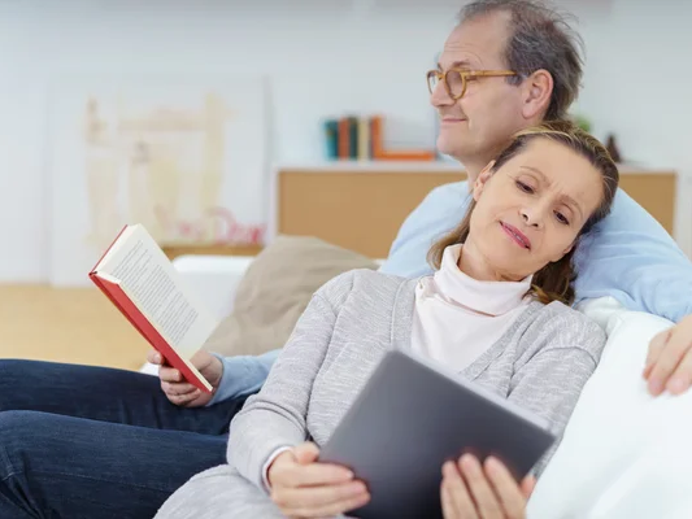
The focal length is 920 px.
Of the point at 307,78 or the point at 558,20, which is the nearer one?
the point at 558,20

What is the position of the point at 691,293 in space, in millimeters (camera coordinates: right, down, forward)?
(471, 47, 1258)

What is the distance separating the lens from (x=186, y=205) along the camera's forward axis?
4.67 metres

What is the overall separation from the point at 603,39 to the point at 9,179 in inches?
122

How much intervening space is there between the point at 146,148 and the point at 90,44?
1.96 feet

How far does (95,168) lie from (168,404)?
3337 millimetres

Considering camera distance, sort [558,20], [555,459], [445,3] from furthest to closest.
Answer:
[445,3], [558,20], [555,459]

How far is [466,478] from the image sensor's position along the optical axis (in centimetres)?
93

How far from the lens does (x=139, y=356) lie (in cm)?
348

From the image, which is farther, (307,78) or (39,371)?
(307,78)

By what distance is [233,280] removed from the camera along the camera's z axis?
2.69 meters

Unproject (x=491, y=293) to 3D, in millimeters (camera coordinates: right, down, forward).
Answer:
(201, 48, 1276)

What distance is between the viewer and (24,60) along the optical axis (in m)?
4.66

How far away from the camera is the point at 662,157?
15.5ft

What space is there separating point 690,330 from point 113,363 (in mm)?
2578

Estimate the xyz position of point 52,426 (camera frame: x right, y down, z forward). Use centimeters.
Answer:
(-40, 23, 125)

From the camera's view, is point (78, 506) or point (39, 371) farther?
point (39, 371)

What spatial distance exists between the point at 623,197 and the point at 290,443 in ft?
2.46

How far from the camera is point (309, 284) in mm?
2496

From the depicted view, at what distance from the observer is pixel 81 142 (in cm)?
463

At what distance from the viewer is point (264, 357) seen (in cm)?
166

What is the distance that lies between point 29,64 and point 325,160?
61.9 inches

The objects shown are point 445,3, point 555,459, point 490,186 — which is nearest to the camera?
point 555,459
